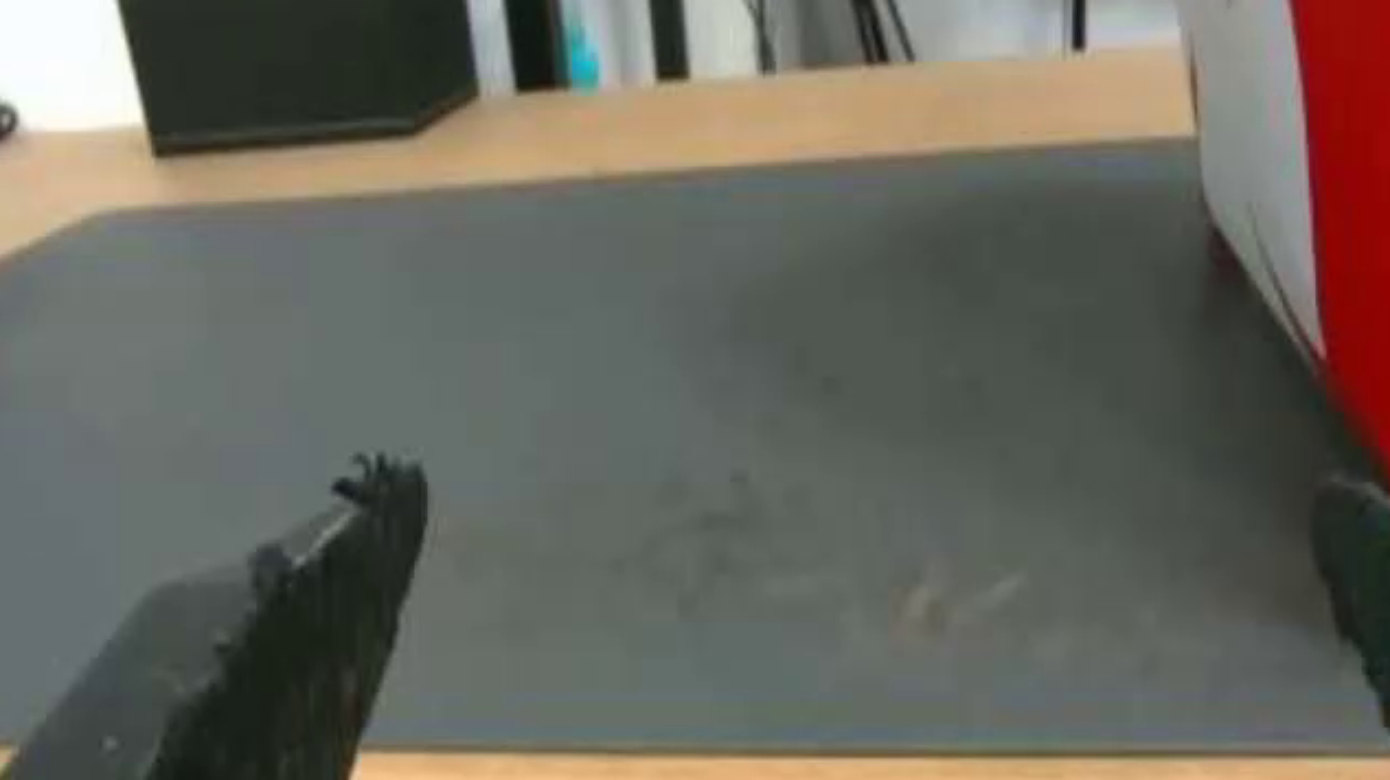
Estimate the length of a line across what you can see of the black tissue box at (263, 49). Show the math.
Physical span ≈ 22.8 cm
Edge pixels: (135, 65), (468, 26)
Span in the image = sqrt((468 - 135)^2 + (65 - 26)^2) = 335 px
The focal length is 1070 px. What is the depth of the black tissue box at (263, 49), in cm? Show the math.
Distance = focal length * physical span / span in the image = 1070 * 22.8 / 335 = 72.8 cm
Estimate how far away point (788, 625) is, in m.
0.258
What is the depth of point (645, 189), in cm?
56.4
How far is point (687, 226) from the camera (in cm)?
50.7
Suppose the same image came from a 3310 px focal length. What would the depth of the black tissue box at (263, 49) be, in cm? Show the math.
Distance = focal length * physical span / span in the image = 3310 * 22.8 / 335 = 225.3 cm
